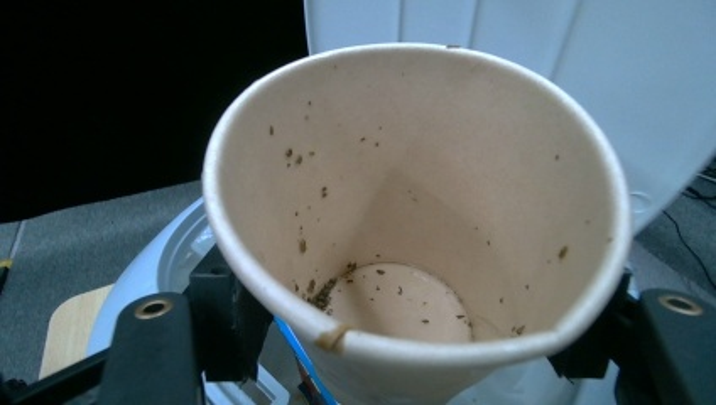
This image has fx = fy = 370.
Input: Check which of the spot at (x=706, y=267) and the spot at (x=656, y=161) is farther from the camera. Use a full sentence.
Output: Of the two, the spot at (x=706, y=267) and the spot at (x=656, y=161), the farther is the spot at (x=706, y=267).
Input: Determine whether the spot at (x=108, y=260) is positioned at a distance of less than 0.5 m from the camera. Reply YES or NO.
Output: NO
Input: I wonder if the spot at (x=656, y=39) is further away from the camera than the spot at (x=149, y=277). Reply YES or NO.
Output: NO
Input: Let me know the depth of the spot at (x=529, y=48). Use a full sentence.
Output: The distance from the camera to the spot at (x=529, y=48) comes out to 0.134 m.
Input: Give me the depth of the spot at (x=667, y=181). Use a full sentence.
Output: In this image, the depth of the spot at (x=667, y=181) is roughly 0.120 m.
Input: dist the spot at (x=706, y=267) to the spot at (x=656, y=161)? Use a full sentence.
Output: From the spot at (x=706, y=267) to the spot at (x=656, y=161) it is 1.522 m.
